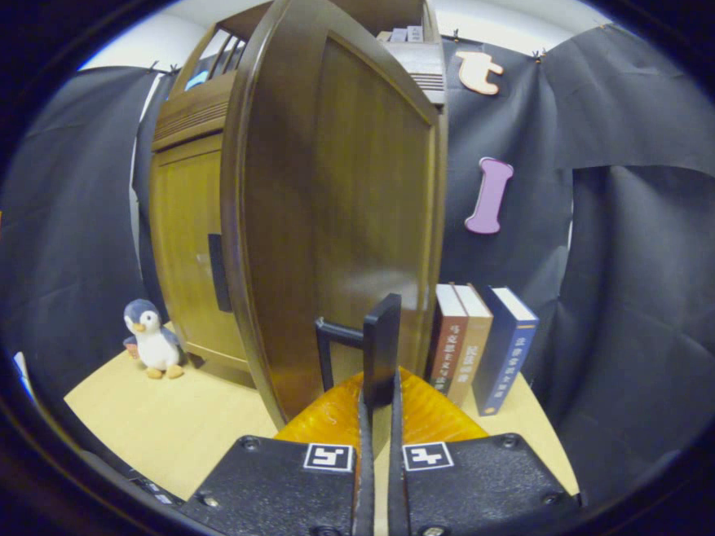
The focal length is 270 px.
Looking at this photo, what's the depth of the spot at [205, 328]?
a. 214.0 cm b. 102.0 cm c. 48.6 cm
c. 48.6 cm
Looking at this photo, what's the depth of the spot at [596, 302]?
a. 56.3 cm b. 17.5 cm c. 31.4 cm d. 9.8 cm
a. 56.3 cm
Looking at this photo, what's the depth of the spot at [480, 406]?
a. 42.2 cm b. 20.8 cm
a. 42.2 cm
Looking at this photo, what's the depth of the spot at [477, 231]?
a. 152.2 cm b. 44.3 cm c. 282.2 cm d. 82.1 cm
d. 82.1 cm
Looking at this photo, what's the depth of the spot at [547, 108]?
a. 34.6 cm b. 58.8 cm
b. 58.8 cm
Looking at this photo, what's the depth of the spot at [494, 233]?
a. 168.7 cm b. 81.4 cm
b. 81.4 cm
